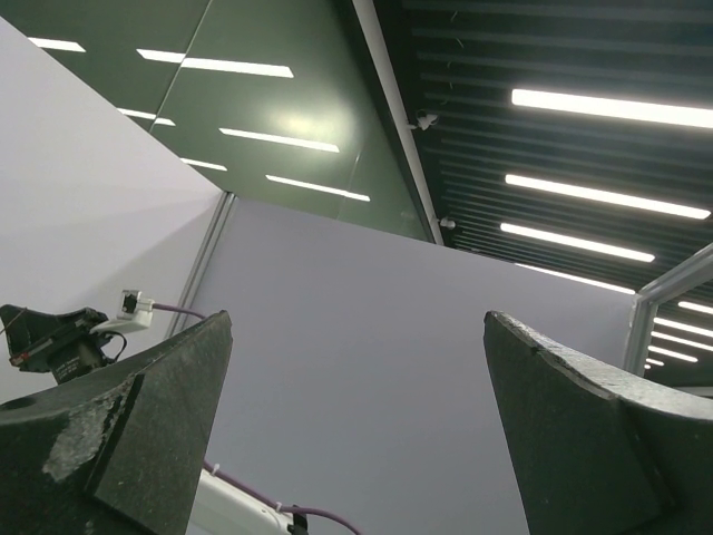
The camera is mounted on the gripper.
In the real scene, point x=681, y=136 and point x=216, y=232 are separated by 216.6 cm, point to point.
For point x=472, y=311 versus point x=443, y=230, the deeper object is point x=443, y=230.
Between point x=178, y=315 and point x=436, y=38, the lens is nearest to point x=178, y=315.
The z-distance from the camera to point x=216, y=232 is 118.9 cm.
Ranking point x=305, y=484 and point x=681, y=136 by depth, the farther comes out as point x=681, y=136.
